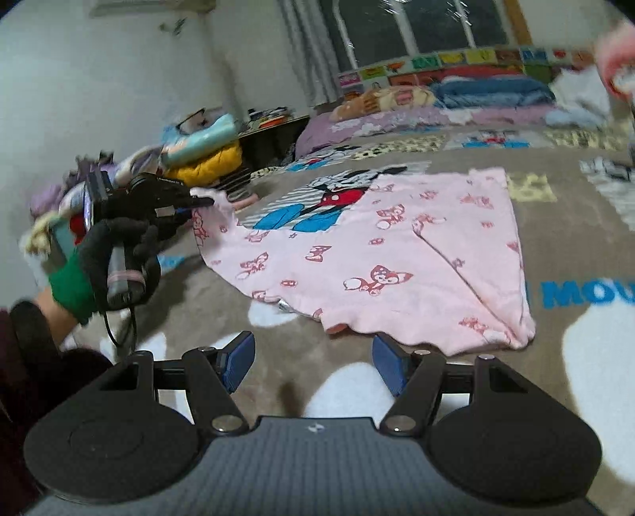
- which is deeper the bed blanket at pixel (552, 354) or the pink garment at pixel (380, 254)
a: the bed blanket b: the pink garment
- b
- How far away does the surface at (532, 438) sit from the point where this was shot?
a: 42 mm b: 29 mm c: 20 mm d: 14 mm
- a
- I want the one farther from the camera, the surface at (198, 60) or the surface at (534, 438).
a: the surface at (198, 60) b: the surface at (534, 438)
- a
- How far from the camera would you say the surface at (383, 243) is?
a: 417 mm b: 291 mm
- b
- please estimate depth for the surface at (200, 47)
a: 3359 mm b: 1738 mm
- b
- Is distance camera to the surface at (111, 85) smaller than 700 mm?
a: No b: Yes
- a
- Please tell me the depth of the surface at (181, 38) as seen from the camera.
a: 1027 mm b: 1581 mm
- b
- The pink garment at pixel (380, 254) is how far from the bed blanket at pixel (552, 354)?
a: 82 mm b: 178 mm
- b
